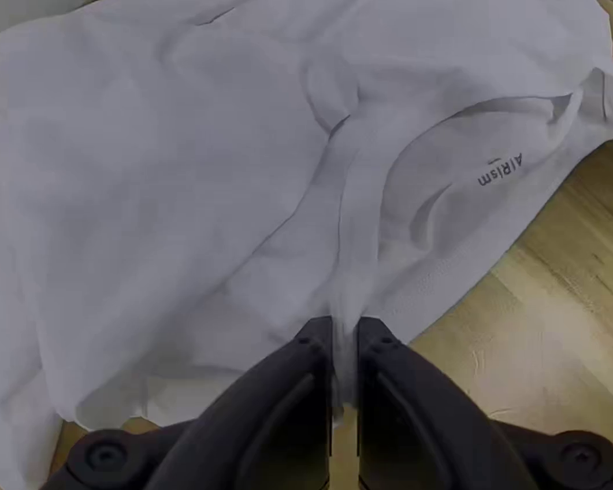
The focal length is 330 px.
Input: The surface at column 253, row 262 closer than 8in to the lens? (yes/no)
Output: yes
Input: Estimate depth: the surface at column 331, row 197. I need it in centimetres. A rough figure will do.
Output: It's about 15cm away.
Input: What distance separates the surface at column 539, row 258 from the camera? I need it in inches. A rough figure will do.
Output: The camera is 5in from the surface at column 539, row 258.
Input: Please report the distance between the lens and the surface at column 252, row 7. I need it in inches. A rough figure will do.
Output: It's roughly 8in from the lens.
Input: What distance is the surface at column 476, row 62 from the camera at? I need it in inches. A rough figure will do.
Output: 6in or so.
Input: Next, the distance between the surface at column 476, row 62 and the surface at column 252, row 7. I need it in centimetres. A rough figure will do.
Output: I get 17cm.
